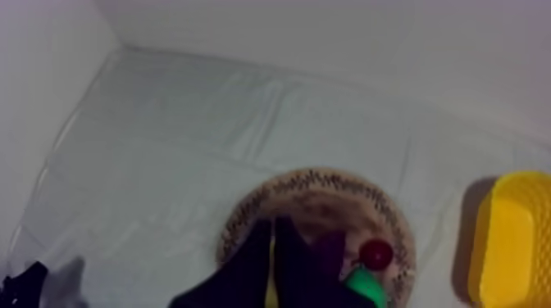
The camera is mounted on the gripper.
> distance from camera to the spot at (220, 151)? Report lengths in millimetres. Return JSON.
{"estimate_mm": 554}
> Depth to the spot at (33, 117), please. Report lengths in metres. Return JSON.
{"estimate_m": 0.548}
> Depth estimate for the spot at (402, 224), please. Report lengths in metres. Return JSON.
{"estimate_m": 0.450}
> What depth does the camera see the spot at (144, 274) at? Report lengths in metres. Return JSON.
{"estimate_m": 0.486}
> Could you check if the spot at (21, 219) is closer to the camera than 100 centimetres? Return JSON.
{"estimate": true}
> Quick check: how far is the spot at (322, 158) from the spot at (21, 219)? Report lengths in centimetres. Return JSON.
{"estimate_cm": 71.8}
